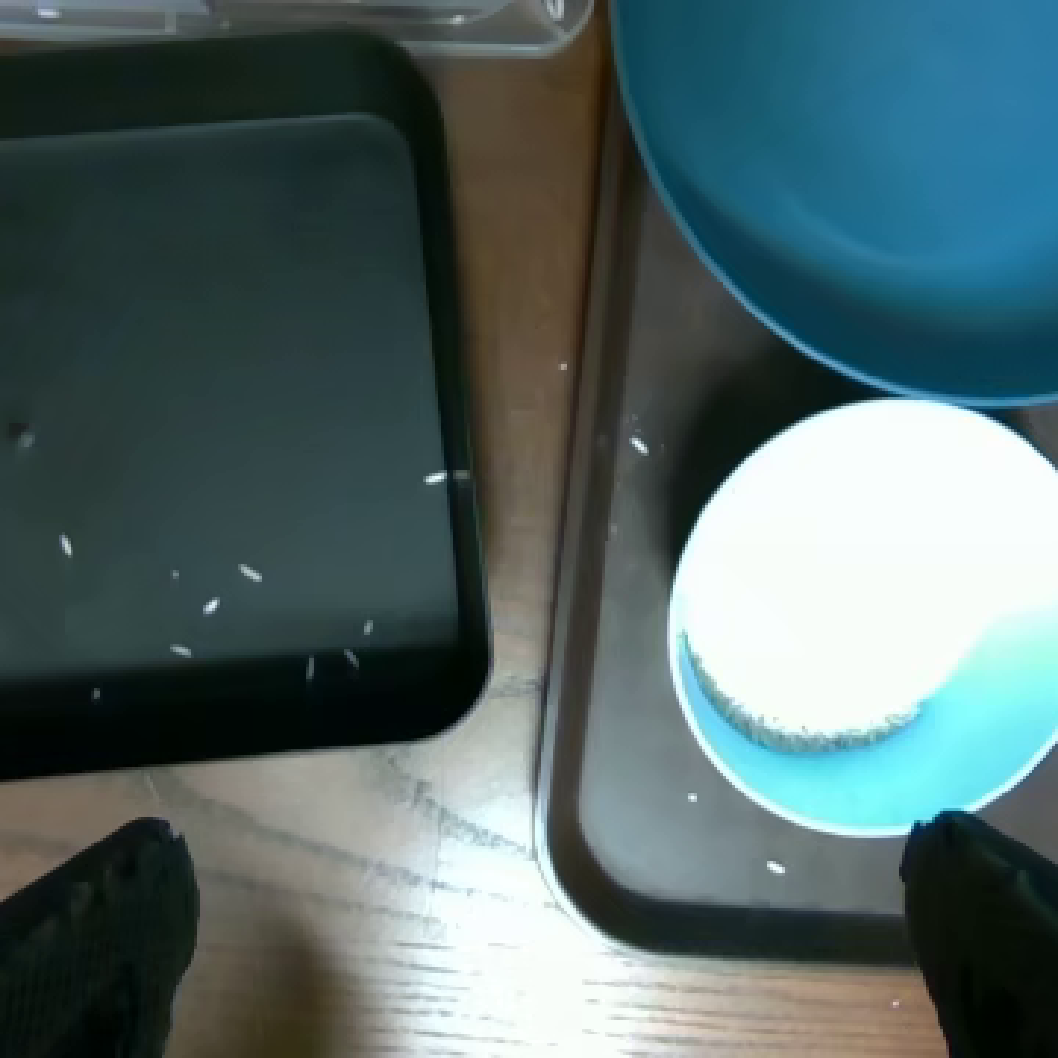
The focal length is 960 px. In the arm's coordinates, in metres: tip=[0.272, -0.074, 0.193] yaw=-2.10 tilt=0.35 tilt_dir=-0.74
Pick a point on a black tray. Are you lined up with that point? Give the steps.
Black tray: pixel (27, 295)
Going straight down, the gripper lands at: (490, 568)
Gap right in the picture ≈ -0.136 m
Gap up in the picture ≈ 0.080 m
Picture right, in the arm's axes = (cos(yaw), sin(yaw)) = (cos(-2.10), sin(-2.10)) = (-0.505, -0.863)
Picture up, in the arm's axes = (-sin(yaw), cos(yaw)) = (0.863, -0.505)
Move = gap right · picture right + gap up · picture up = -0.136 · (-0.505, -0.863) + 0.080 · (0.863, -0.505) = (0.138, 0.077) m
New position = tip + move = (0.272, -0.074) + (0.138, 0.077) = (0.410, 0.003) m
Length of the move = √(0.138² + 0.077²) = 0.158 m
Lined up (within 0.02 m)? 0.158 ≥ 0.02, so no
